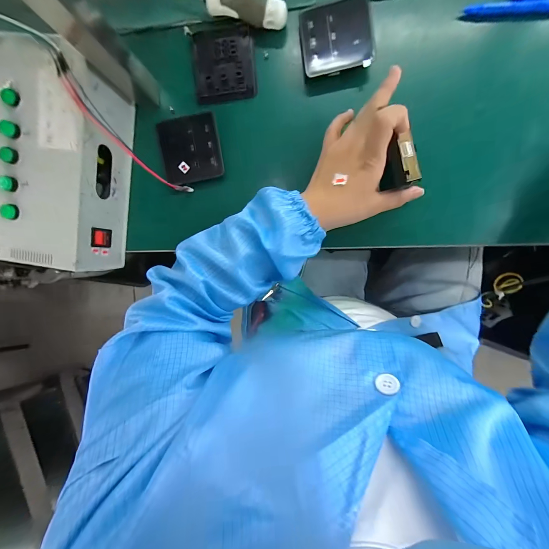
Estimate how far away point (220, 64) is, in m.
0.306
